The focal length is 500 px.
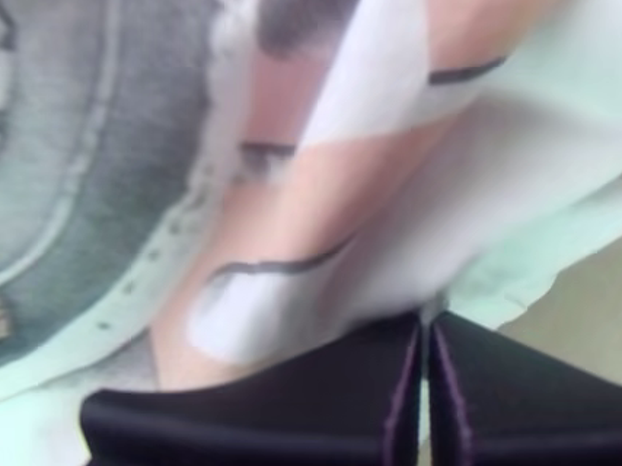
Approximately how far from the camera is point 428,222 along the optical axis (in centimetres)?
9.6

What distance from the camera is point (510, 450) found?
3.7 cm

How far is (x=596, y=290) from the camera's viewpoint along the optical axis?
13.2 cm

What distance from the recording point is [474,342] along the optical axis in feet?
0.250

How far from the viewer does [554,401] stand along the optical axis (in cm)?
4.8

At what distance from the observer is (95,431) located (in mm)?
45

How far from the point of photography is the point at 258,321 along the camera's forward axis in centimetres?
9.7

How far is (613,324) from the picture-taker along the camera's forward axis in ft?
0.435
